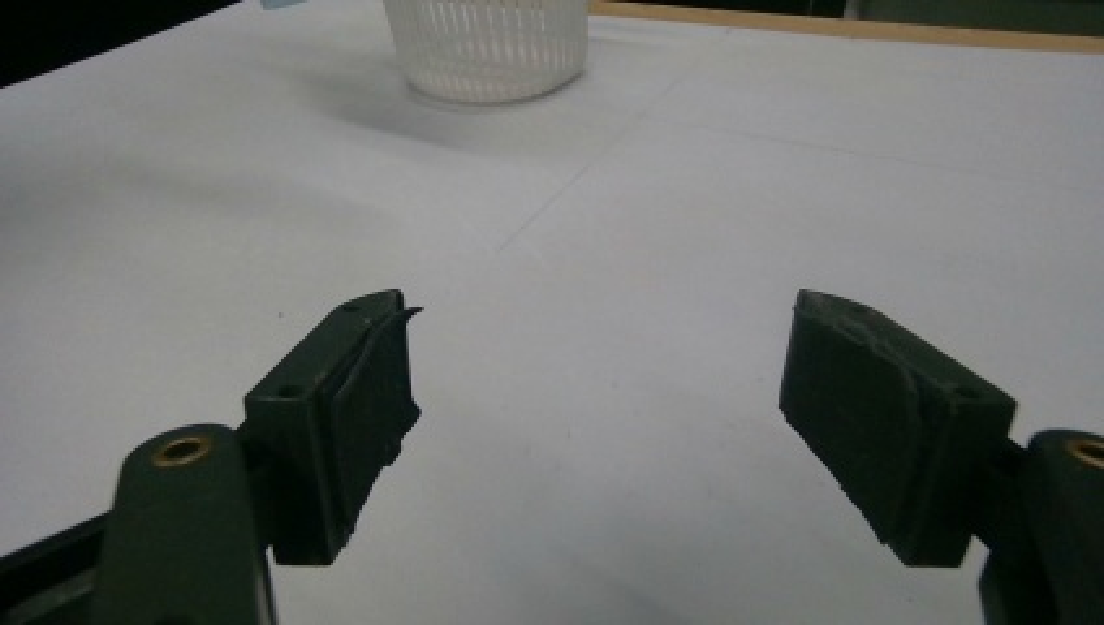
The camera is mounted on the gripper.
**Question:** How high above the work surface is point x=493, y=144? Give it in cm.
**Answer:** 0.0

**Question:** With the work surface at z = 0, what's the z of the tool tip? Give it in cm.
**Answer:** 6.1

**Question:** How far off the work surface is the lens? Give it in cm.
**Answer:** 14.4

